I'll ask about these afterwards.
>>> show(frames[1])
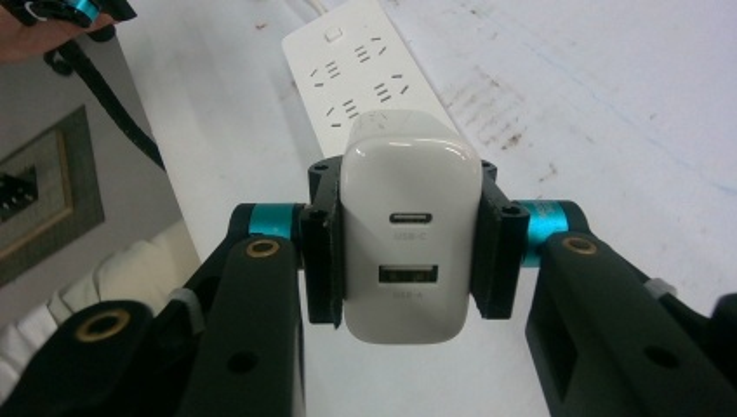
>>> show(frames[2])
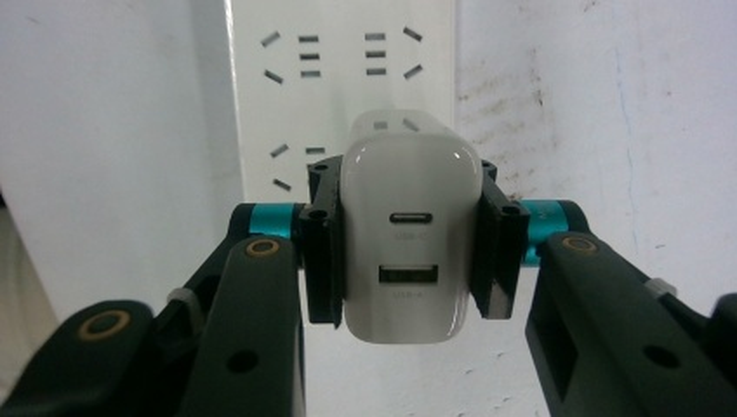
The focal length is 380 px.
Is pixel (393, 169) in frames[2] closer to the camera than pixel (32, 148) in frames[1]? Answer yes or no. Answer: Yes
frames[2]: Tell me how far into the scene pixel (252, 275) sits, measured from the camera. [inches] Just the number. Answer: 2.6
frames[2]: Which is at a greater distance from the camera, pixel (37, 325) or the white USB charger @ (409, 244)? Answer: pixel (37, 325)
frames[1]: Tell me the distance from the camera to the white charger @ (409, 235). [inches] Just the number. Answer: 3.6
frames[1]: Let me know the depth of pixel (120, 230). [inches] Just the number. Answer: 50.8
